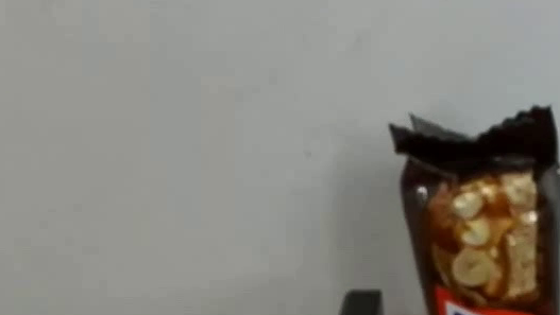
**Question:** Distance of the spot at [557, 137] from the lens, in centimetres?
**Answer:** 14.9

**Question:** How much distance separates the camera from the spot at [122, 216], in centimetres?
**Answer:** 17.9

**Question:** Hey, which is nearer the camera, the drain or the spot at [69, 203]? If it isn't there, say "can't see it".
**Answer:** can't see it

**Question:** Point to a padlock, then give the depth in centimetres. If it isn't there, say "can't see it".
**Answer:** can't see it

